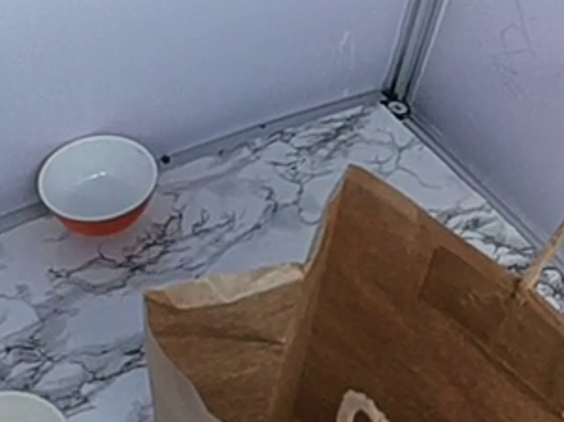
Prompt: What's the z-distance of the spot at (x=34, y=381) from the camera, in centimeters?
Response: 50.9

